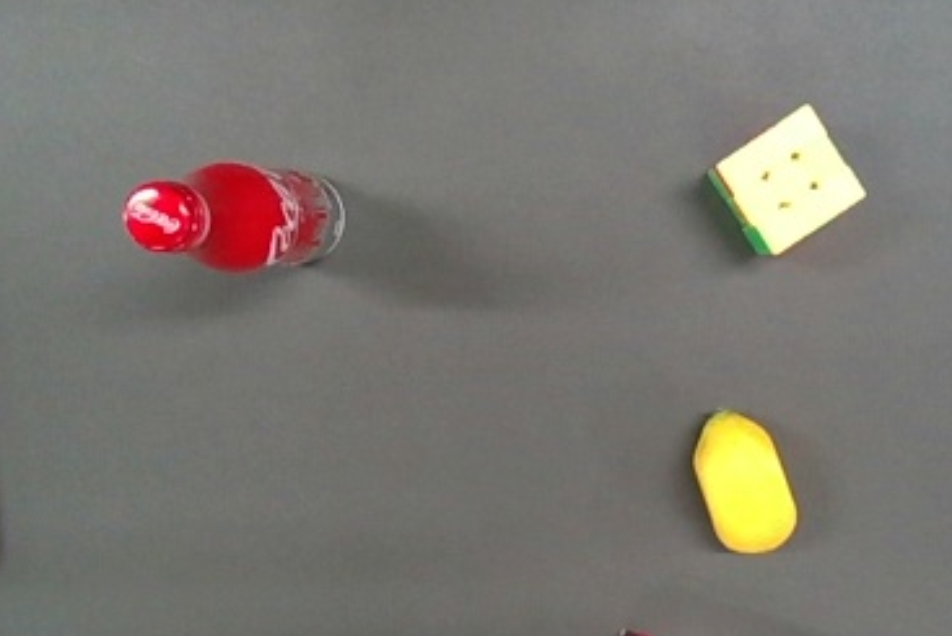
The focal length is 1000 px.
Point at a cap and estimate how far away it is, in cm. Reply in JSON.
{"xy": [164, 214], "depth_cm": 38.0}
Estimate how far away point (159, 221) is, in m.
0.380
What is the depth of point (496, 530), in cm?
60.6
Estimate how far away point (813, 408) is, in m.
0.588
